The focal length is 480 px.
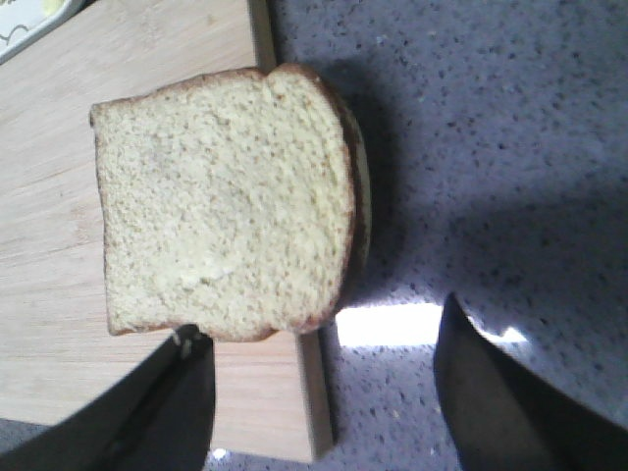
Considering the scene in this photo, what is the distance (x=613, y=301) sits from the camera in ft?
0.513

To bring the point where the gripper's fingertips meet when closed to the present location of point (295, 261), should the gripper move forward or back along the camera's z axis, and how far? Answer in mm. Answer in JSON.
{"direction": "forward", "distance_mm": 65}

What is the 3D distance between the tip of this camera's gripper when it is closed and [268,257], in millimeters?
77

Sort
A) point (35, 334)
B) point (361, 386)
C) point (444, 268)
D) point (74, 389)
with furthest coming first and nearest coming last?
1. point (35, 334)
2. point (74, 389)
3. point (361, 386)
4. point (444, 268)

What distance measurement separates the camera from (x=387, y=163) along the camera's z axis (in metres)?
0.198

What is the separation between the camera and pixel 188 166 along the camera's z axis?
0.693 ft

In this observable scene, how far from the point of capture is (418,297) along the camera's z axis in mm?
191

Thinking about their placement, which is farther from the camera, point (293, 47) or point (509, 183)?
point (293, 47)

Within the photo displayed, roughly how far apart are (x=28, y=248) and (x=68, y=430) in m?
0.283

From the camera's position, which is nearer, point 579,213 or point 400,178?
point 579,213

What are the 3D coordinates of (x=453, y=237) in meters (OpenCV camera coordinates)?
(0.054, 0.005, 0.183)

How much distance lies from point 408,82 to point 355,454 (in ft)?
0.513

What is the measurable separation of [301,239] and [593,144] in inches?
4.05

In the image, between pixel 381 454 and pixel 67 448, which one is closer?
pixel 67 448

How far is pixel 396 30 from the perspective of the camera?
0.194m

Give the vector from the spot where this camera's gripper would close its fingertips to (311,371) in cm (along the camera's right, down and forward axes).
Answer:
(-0.3, 3.1, 9.1)

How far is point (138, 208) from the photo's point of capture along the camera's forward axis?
0.759 feet

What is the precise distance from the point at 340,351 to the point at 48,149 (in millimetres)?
219

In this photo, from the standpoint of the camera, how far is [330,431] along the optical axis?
0.692ft

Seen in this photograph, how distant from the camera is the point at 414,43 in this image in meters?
0.191

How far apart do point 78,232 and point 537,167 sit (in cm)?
24.6

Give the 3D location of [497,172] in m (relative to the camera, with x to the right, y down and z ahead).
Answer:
(0.067, -0.019, 0.175)

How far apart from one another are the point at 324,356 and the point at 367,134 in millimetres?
99

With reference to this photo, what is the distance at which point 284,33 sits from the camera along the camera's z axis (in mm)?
223

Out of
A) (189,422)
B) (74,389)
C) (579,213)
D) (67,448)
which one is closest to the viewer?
(67,448)

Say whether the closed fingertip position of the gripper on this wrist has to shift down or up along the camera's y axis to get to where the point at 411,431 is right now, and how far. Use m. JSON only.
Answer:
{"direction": "down", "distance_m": 0.051}

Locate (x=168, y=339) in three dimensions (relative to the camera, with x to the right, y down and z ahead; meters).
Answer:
(-0.031, 0.025, 0.104)
